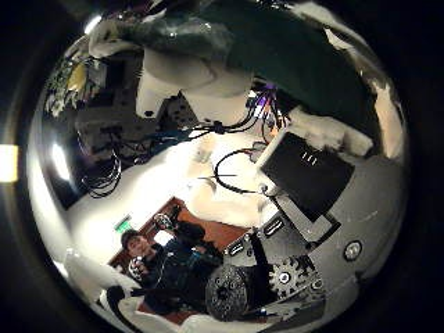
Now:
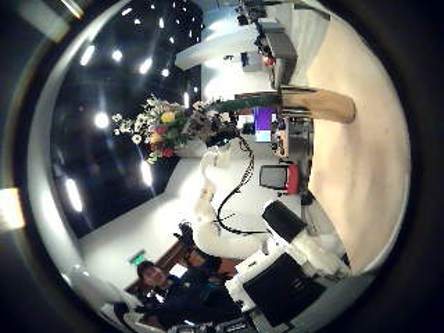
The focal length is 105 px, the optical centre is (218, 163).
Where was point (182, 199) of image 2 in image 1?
[171, 163]
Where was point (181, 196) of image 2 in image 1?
[169, 160]
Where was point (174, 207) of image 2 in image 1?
[162, 171]
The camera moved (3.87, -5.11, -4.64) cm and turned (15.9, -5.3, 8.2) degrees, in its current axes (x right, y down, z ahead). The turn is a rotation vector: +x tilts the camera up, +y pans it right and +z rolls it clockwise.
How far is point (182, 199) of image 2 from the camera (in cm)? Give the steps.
In image 1: (171, 163)
Lens distortion: small
With the camera's turn undone = (171, 163) rotated by (-15.9, 5.3, -8.2) degrees = (183, 199)
Parallax in x = 183 - 182 = 1 px, too small to triangulate
Depth ≈ 235.6 cm
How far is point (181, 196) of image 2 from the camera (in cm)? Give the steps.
In image 1: (169, 160)
Lens distortion: small
With the camera's turn undone = (169, 160) rotated by (-15.9, 5.3, -8.2) degrees = (181, 196)
Parallax in x = 181 - 181 = 0 px, too small to triangulate
Depth ≈ 241.1 cm
